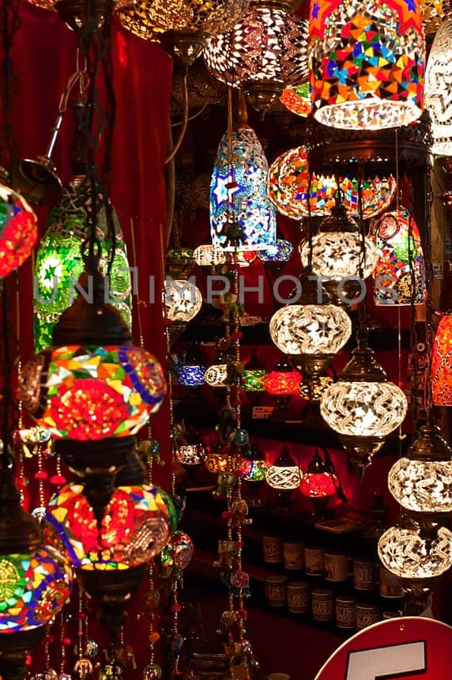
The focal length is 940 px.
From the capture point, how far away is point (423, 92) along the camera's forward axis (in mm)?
1041

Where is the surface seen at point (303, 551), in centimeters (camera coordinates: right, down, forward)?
(36, 97, 442)

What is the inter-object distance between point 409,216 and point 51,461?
1.09 m

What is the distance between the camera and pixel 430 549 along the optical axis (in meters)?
2.06

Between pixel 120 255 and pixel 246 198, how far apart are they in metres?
0.90

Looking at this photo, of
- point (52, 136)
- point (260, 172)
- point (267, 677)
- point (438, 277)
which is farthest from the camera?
point (267, 677)

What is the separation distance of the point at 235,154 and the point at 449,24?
2.10ft

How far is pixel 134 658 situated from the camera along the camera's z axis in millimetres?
2062

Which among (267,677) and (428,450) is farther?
(267,677)

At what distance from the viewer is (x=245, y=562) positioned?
4.75 meters

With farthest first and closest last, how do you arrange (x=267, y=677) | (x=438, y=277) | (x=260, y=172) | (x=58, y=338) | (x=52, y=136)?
(x=267, y=677)
(x=438, y=277)
(x=260, y=172)
(x=52, y=136)
(x=58, y=338)

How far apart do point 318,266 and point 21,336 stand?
617 mm

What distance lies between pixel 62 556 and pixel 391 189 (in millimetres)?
1350

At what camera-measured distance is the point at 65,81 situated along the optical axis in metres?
1.78

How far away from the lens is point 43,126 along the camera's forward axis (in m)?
1.78

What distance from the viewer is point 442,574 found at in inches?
82.8

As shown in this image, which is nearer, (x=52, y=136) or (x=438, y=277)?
(x=52, y=136)

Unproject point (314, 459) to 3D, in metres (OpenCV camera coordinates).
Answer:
(0.38, 0.50, 4.03)

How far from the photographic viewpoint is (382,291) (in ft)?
8.01

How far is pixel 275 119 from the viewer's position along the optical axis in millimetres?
3017

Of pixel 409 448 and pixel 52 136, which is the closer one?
pixel 52 136

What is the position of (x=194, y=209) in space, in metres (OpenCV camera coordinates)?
(-0.13, -0.54, 3.83)

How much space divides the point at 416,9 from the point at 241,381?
178 centimetres
